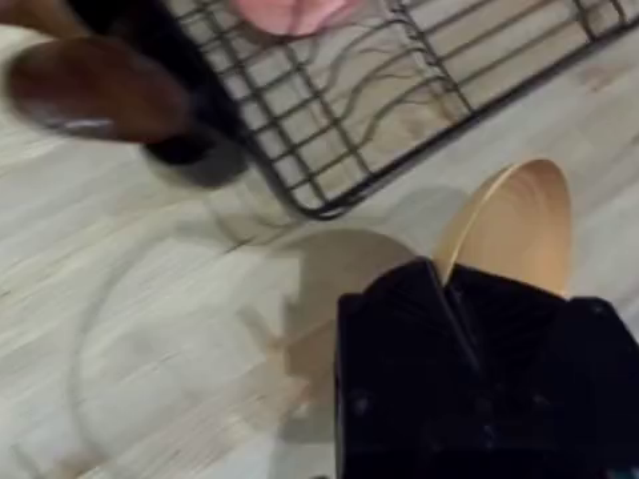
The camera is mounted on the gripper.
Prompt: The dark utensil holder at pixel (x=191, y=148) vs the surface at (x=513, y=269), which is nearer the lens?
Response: surface at (x=513, y=269)

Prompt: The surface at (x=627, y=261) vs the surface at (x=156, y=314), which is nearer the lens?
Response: surface at (x=156, y=314)

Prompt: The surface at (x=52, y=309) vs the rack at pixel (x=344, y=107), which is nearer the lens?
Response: surface at (x=52, y=309)

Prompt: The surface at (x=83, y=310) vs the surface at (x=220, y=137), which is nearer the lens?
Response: surface at (x=220, y=137)

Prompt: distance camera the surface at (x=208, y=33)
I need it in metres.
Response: 0.418

